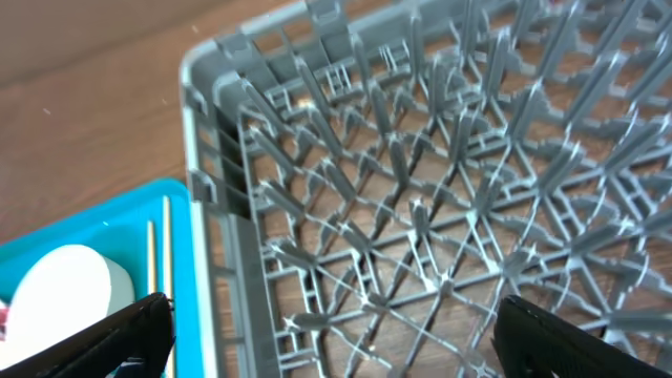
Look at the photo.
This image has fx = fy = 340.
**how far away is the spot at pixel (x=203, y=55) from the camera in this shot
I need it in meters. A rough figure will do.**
0.34 m

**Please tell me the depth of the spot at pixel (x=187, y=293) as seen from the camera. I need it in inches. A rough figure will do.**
14 in

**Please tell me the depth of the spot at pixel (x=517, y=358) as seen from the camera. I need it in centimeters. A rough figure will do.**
8 cm

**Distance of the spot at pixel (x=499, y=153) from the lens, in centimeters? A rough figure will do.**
32 cm

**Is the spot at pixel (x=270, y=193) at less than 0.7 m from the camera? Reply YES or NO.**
YES

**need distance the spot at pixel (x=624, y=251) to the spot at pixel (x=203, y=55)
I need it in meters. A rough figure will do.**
0.41 m

